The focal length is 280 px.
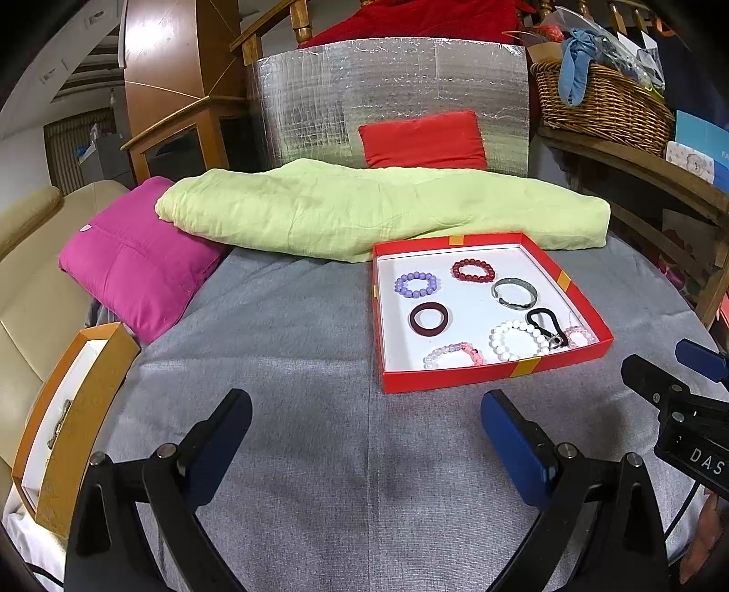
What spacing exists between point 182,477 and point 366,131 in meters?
1.012

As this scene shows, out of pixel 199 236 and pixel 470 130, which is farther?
pixel 470 130

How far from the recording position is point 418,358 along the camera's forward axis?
0.277 m

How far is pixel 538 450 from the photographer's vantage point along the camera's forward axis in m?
0.066

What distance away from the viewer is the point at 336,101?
77.0 cm

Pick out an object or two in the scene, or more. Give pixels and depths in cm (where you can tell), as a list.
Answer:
- red tray (486, 373): 23.5 cm
- pink cushion (132, 264): 36.8 cm
- green blanket (365, 212): 43.2 cm
- orange box (69, 426)

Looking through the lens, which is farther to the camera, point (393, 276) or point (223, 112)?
point (223, 112)

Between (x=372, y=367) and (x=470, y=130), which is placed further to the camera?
(x=470, y=130)

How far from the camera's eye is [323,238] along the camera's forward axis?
0.429 m

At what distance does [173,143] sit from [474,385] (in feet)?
3.562

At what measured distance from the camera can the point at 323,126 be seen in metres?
0.837

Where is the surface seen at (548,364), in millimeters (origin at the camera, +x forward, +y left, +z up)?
(231, -184, -52)

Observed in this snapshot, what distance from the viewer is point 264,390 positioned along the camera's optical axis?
272mm

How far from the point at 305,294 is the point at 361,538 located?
322 mm

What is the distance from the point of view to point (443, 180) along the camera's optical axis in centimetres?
47.5

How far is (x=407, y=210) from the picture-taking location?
435 millimetres

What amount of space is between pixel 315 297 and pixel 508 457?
0.345 m

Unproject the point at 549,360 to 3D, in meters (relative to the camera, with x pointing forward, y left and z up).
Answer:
(0.226, -0.181, -0.047)
